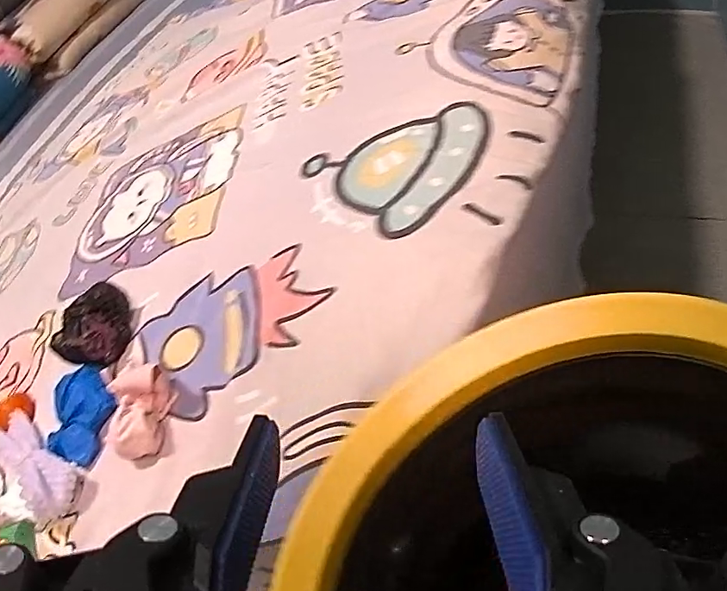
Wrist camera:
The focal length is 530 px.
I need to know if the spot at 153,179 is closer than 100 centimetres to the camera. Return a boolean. true
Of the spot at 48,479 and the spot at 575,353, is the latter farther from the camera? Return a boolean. false
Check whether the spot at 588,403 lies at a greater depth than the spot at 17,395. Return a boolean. false
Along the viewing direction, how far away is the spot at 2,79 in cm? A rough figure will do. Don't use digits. one hundred thirty-three centimetres
